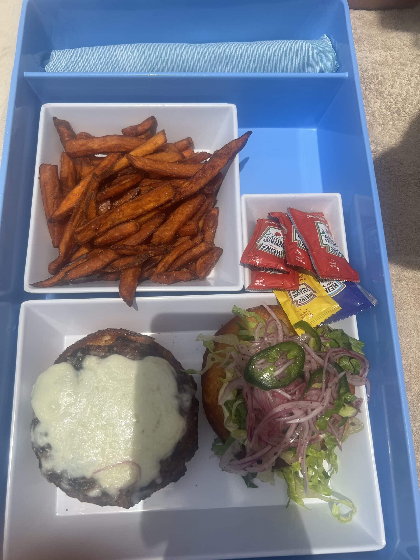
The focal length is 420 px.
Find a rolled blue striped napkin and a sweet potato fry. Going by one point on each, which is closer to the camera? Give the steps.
Rolled blue striped napkin: at (200, 57), depth: about 35.5 cm
Sweet potato fry: at (125, 213), depth: about 27.6 cm
Depths: 27.6 < 35.5
Answer: sweet potato fry
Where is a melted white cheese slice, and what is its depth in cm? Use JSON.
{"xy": [108, 419], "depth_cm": 25.7}
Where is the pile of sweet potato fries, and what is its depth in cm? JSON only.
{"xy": [133, 207], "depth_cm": 27.7}
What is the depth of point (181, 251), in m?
0.29
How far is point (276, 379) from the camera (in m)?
0.25
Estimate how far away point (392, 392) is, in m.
0.29
